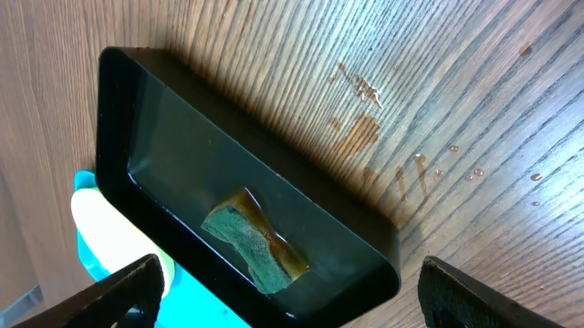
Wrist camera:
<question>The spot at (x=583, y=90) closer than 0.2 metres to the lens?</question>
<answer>Yes.</answer>
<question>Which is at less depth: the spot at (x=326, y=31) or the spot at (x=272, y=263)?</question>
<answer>The spot at (x=326, y=31).</answer>
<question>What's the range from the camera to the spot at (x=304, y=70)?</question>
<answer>0.194 metres.</answer>
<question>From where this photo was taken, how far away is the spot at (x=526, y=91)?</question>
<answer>0.146 metres.</answer>
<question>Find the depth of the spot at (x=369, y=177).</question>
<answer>0.207 metres.</answer>
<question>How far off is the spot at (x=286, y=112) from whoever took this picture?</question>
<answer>0.215 metres.</answer>
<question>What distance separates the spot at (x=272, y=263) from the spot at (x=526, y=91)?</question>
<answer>0.211 metres.</answer>
